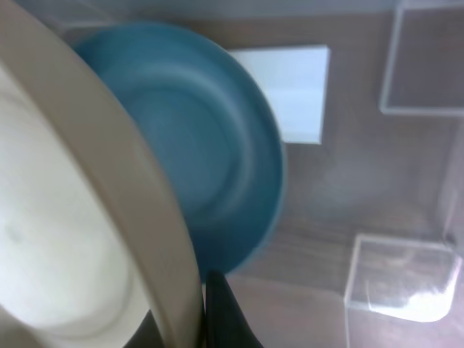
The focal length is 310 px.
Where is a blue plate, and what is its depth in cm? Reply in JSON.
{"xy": [185, 90], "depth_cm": 24.9}
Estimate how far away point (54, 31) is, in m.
0.29
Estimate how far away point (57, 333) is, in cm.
14.7
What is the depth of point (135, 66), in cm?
24.1
